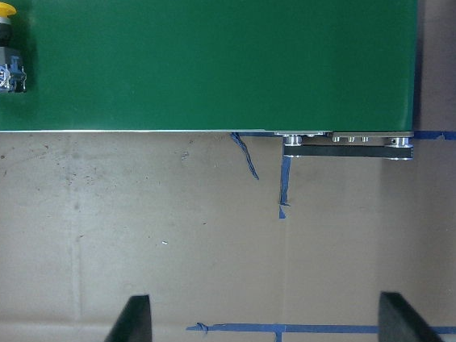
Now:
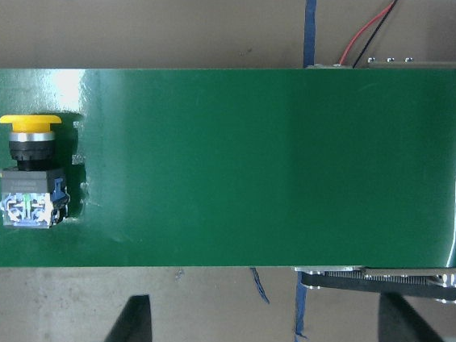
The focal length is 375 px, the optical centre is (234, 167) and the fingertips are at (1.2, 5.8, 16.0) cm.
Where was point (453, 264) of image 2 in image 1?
[403, 129]
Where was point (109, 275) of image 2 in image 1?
[127, 156]
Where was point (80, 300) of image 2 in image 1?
[103, 177]
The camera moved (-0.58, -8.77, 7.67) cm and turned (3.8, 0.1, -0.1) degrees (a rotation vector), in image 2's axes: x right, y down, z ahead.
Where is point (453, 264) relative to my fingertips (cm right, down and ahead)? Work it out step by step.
Match in image 1: (403, 129)
Lens distortion: small
Corrected for the turn = (403, 129) rotated by (-3.8, -0.1, 0.1) degrees = (402, 154)
Disparity in y = 154 - 264 = -110 px
Pixels from centre = 154 - 167 = -13 px
Depth = (focal length * move down - pixels from centre * move ahead) / disparity = (375 * (-8.77) - (-13) * 7.67) / (-110) = (-3288.75 - (-99.71)) / (-110) = -3189.04 / (-110) = 29.0 cm
Right of the camera = (x - centre x) * depth / focal length = (453 - 234) * 29.0 / 375 = 16.9 cm
Down from the camera = (y - centre y) * depth / focal length = (264 - 167) * 29.0 / 375 = 7.5 cm
Offset = (right, down, depth) - fingertips = (16.9, 7.5, 29.0) - (1.2, 5.8, 16.0) = (15.7, 1.7, 13.0) cm
Between the fingers? no
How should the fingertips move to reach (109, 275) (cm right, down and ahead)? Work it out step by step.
Match in image 1: (127, 156)
Lens distortion: small
Corrected for the turn = (127, 156) rotated by (-3.8, -0.1, 0.1) degrees = (126, 181)
Disparity in y = 181 - 275 = -94 px
Pixels from centre = 181 - 167 = 14 px
Depth = (focal length * move down - pixels from centre * move ahead) / disparity = (375 * (-8.77) - 14 * 7.67) / (-94) = (-3288.75 - 107.38) / (-94) = -3396.13 / (-94) = 36.1 cm
Right of the camera = (x - centre x) * depth / focal length = (109 - 234) * 36.1 / 375 = -12.0 cm
Down from the camera = (y - centre y) * depth / focal length = (275 - 167) * 36.1 / 375 = 10.4 cm
Offset = (right, down, depth) - fingertips = (-12.0, 10.4, 36.1) - (1.2, 5.8, 16.0) = (-13.2, 4.6, 20.1) cm
Between the fingers? no
